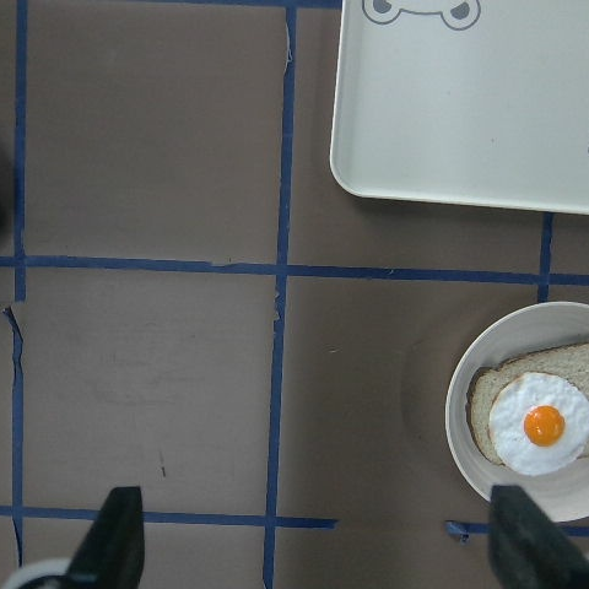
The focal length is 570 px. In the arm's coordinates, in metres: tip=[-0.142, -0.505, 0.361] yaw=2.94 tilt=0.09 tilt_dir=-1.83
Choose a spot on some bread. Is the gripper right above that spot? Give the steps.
Bread: pixel (587, 365)
Spot straight below the gripper: (282, 348)
Gap right in the picture ~ 0.271 m
Gap up in the picture ~ -0.016 m
Picture right, in the arm's axes = (cos(yaw), sin(yaw)) = (cos(2.94), sin(2.94)) = (-0.980, 0.200)
Picture up, in the arm's axes = (-sin(yaw), cos(yaw)) = (-0.200, -0.980)
Move = gap right * picture right + gap up * picture up = 0.271 * (-0.980, 0.200) + (-0.016) * (-0.200, -0.980) = (-0.262, 0.070) m
Goal = tip + move = (-0.142, -0.505) + (-0.262, 0.070) = (-0.404, -0.435) m
Length of the move = sqrt((-0.262)**2 + 0.070**2) = 0.271 m
Lined up (within 0.02 m)? 0.271 >= 0.02, so no
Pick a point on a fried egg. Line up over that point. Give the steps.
Fried egg: pixel (540, 423)
Spot straight below the gripper: (282, 348)
Gap right in the picture ~ 0.224 m
Gap up in the picture ~ -0.066 m
Picture right, in the arm's axes = (cos(yaw), sin(yaw)) = (cos(2.94), sin(2.94)) = (-0.980, 0.200)
Picture up, in the arm's axes = (-sin(yaw), cos(yaw)) = (-0.200, -0.980)
Move = gap right * picture right + gap up * picture up = 0.224 * (-0.980, 0.200) + (-0.066) * (-0.200, -0.980) = (-0.206, 0.109) m
Goal = tip + move = (-0.142, -0.505) + (-0.206, 0.109) = (-0.348, -0.396) m
Length of the move = sqrt((-0.206)**2 + 0.109**2) = 0.233 m
Already lined up (within 0.02 m)? 0.233 >= 0.02, so no
